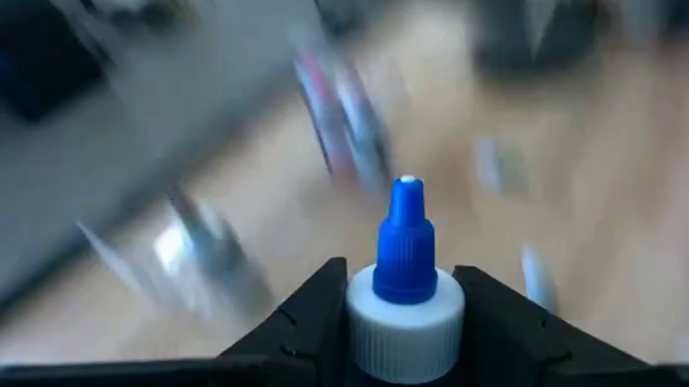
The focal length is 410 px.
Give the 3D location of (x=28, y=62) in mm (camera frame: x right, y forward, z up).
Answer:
(-1599, 2175, 663)

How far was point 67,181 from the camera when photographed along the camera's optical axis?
6.252ft

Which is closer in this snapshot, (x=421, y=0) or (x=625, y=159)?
(x=625, y=159)

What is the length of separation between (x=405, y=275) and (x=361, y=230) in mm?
292

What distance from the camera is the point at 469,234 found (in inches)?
13.74

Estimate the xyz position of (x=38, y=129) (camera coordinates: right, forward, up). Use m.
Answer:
(-1.594, 2.224, 0.332)

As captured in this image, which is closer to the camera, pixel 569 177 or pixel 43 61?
pixel 569 177

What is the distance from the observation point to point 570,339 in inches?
2.50

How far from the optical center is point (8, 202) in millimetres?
1882

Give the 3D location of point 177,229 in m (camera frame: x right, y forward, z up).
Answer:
(-0.167, 0.421, -0.037)

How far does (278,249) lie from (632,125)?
1.203 feet

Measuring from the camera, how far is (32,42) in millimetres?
2154

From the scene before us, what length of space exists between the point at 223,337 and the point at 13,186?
2158mm

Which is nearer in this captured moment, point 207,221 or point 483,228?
point 483,228

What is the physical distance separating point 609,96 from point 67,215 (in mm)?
1964

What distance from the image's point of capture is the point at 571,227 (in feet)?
1.093

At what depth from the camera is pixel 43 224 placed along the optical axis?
174.6cm

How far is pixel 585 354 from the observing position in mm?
59

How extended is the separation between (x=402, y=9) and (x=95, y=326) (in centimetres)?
56.5

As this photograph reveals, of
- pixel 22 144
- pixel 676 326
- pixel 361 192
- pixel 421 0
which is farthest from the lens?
pixel 22 144

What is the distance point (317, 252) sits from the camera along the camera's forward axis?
1.212 feet

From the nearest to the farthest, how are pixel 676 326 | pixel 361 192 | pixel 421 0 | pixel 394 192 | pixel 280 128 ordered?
1. pixel 394 192
2. pixel 676 326
3. pixel 361 192
4. pixel 280 128
5. pixel 421 0

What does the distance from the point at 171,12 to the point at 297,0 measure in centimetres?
89.0
